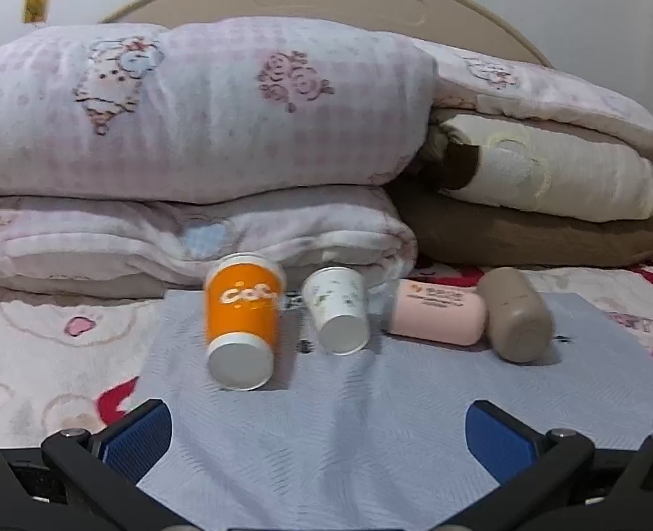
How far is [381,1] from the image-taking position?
93.1 centimetres

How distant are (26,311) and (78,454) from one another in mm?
518

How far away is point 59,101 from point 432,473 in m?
0.529

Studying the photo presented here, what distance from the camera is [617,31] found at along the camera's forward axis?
1051 millimetres

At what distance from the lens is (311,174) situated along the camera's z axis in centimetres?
55.1

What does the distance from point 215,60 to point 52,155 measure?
21.4 centimetres

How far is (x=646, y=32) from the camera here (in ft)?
3.448

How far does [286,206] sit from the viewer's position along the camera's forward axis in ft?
1.836

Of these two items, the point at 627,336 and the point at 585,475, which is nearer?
the point at 585,475

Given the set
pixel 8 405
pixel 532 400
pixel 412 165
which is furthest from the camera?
pixel 412 165

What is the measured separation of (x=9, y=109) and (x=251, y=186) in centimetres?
31.3

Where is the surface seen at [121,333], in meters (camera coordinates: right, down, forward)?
(-0.233, 0.075, 0.484)

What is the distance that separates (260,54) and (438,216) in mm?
370

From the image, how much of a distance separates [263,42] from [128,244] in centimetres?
28.6

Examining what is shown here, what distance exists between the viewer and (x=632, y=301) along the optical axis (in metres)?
0.684

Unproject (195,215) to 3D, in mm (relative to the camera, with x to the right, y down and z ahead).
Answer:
(-162, -63, 556)

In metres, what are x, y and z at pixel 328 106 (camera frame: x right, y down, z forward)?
(0.003, -0.179, 0.500)

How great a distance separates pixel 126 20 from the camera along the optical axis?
858 mm

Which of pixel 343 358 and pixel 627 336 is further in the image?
pixel 627 336

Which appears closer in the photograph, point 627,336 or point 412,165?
point 627,336

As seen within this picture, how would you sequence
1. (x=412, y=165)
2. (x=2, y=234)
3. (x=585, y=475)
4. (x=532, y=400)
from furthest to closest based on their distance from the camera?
(x=412, y=165) → (x=2, y=234) → (x=532, y=400) → (x=585, y=475)

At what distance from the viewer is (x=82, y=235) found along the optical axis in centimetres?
48.4

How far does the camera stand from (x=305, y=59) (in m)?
0.494
